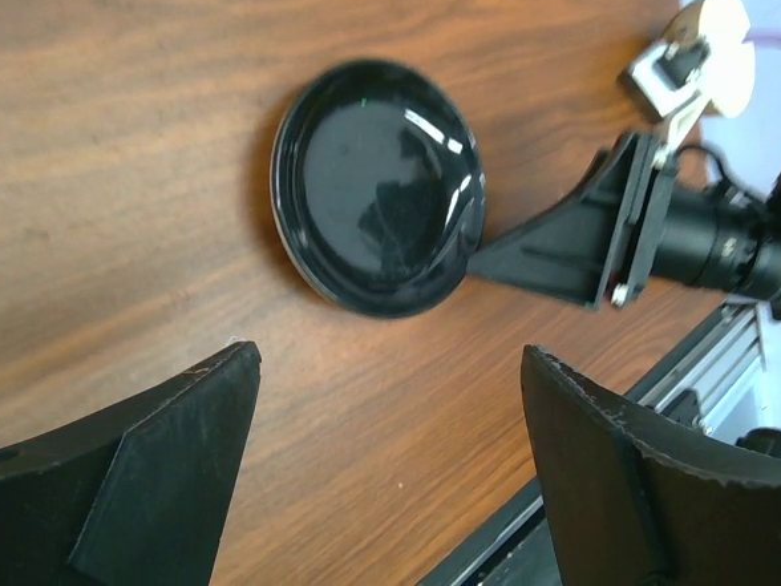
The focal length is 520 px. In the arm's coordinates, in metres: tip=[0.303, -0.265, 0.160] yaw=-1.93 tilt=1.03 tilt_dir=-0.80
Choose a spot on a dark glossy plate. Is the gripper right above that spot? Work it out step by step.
Dark glossy plate: pixel (377, 181)
Spot straight below the gripper: (231, 328)
Offset right in the image ≈ 0.080 m
Offset up in the image ≈ 0.085 m
Image right, in the arm's axes = (cos(yaw), sin(yaw)) = (cos(-1.93), sin(-1.93)) = (-0.352, -0.936)
Image up, in the arm's axes = (-sin(yaw), cos(yaw)) = (0.936, -0.352)
Move = offset right × image right + offset up × image up = 0.080 × (-0.352, -0.936) + 0.085 × (0.936, -0.352) = (0.051, -0.105) m
Goal = tip + move = (0.303, -0.265) + (0.051, -0.105) = (0.354, -0.370) m
Length of the move = √(0.051² + (-0.105)²) = 0.117 m
Lined up (within 0.02 m)? 0.117 ≥ 0.02, so no
